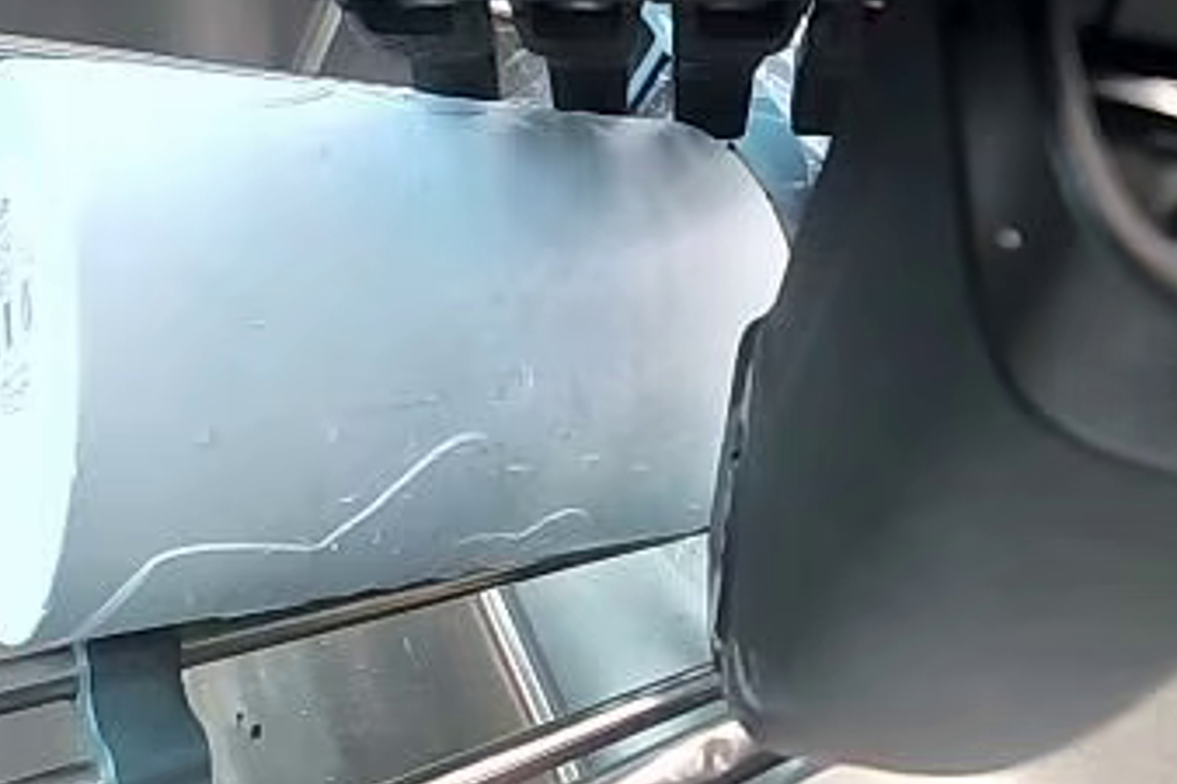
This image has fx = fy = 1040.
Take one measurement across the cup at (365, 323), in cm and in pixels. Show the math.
Physical size ≈ 5.2 cm
Edge pixels: (365, 88), (365, 590)
Size in the image = 590 - 88 = 502 px
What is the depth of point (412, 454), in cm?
10.3
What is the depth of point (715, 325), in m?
0.115
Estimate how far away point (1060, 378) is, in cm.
5.3
